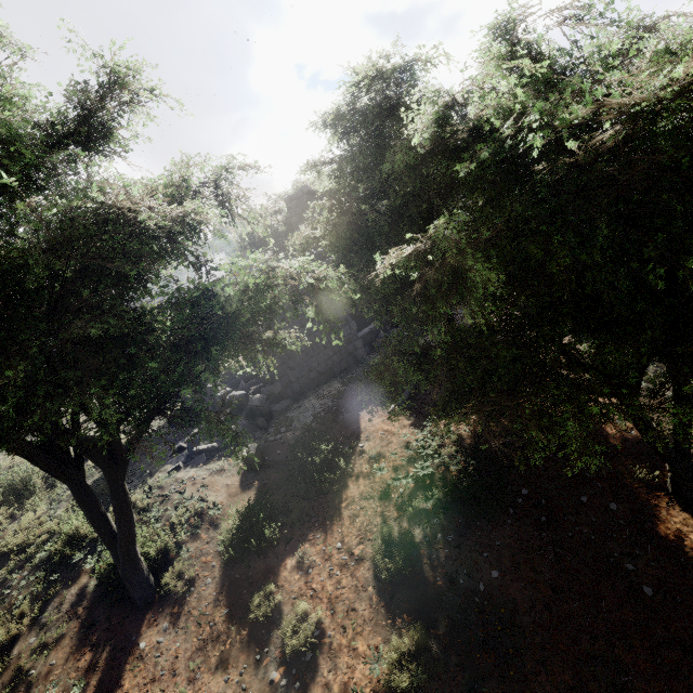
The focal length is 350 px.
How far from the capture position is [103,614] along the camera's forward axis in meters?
6.58

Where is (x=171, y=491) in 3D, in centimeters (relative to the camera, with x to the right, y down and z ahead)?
(-447, 370, 886)

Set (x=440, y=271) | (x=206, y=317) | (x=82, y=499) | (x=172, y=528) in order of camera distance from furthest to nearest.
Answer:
1. (x=172, y=528)
2. (x=82, y=499)
3. (x=206, y=317)
4. (x=440, y=271)

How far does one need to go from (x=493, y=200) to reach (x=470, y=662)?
687 cm

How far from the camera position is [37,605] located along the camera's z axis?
6.91m

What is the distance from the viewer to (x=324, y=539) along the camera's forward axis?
709 centimetres

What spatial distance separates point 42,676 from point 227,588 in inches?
127

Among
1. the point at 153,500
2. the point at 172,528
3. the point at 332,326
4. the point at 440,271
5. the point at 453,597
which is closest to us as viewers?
the point at 440,271

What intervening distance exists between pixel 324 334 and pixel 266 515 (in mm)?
4658

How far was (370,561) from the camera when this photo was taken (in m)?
6.21

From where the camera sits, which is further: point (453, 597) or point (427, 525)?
point (427, 525)

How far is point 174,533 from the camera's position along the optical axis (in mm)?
7785

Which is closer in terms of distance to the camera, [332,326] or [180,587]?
[180,587]

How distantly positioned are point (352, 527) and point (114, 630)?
183 inches

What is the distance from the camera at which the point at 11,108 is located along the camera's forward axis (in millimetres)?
4336

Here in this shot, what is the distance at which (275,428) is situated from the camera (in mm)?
10742

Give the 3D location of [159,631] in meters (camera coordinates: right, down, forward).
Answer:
(-3.30, 5.05, 6.13)

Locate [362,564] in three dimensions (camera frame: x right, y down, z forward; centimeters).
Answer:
(29, 405, 643)

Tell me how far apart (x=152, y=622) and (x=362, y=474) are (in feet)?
15.7

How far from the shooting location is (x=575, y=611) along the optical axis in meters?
5.09

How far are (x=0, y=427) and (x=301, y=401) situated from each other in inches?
340

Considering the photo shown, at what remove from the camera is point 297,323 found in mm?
13062

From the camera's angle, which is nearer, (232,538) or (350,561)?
(350,561)
